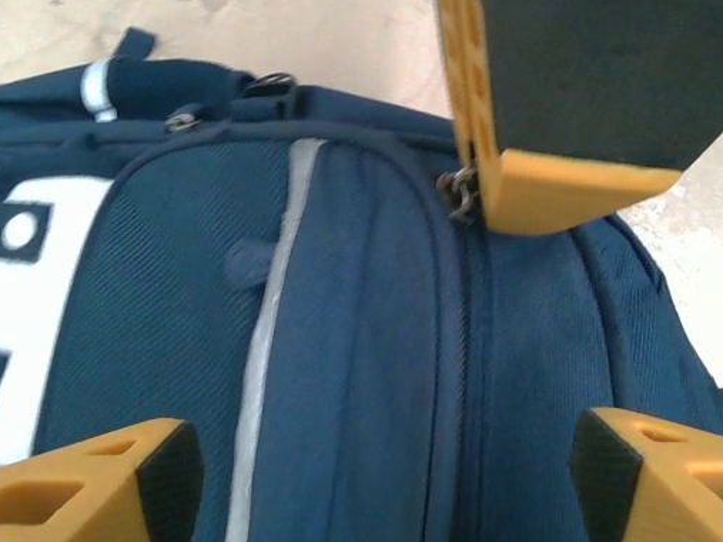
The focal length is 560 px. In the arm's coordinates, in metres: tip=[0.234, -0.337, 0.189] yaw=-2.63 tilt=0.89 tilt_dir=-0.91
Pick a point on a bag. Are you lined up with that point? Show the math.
Bag: at (208, 244)
Going straight down, the gripper lands at: (404, 447)
Gap right in the image: about -0.065 m
Gap up in the image: about 0.062 m
Image right, in the arm's axes = (cos(yaw), sin(yaw)) = (cos(-2.63), sin(-2.63)) = (-0.872, -0.490)
Image up, in the arm's axes = (-sin(yaw), cos(yaw)) = (0.490, -0.872)
Move = gap right * image right + gap up * image up = -0.065 * (-0.872, -0.490) + 0.062 * (0.490, -0.872) = (0.087, -0.022) m
New position = tip + move = (0.234, -0.337) + (0.087, -0.022) = (0.321, -0.359) m
Length of the move = sqrt(0.087^2 + (-0.022)^2) = 0.090 m
Lined up (within 0.02 m)? 0.090 >= 0.02, so no
